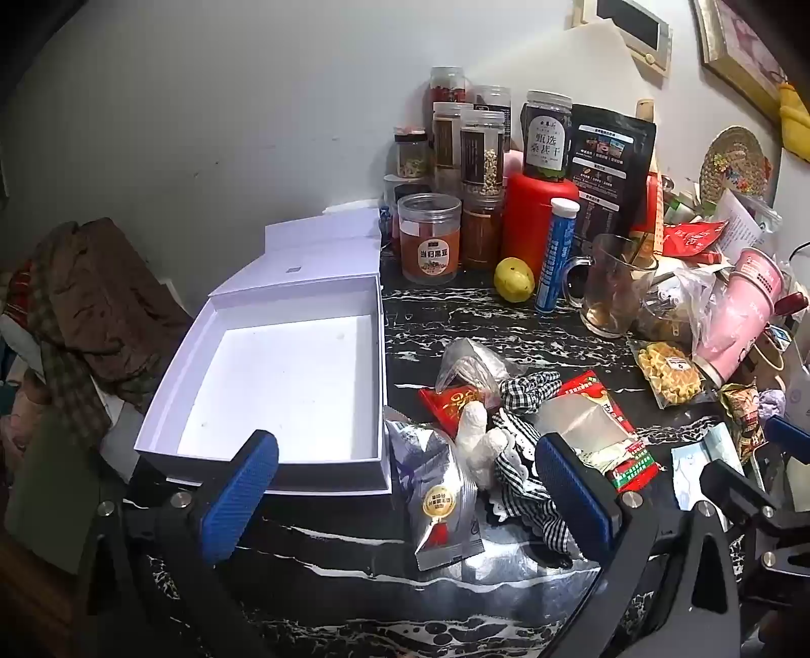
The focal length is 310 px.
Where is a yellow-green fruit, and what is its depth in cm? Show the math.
Location: (514, 279)
Edge pixels: (497, 263), (530, 296)
Apparent span = sqrt((530 - 497)^2 + (296 - 263)^2) = 47 px
Actual span: about 5.8 cm
Distance = focal length * actual span / apparent span = 310 * 5.8 / 47 = 38.3 cm
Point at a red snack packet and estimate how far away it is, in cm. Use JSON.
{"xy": [607, 414], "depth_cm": 18.3}
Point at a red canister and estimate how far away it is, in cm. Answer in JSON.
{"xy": [532, 213], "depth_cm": 34.0}
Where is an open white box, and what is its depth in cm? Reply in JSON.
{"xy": [284, 384], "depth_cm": 30.3}
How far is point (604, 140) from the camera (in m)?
0.291
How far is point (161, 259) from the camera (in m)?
0.662
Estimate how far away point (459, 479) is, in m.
0.183
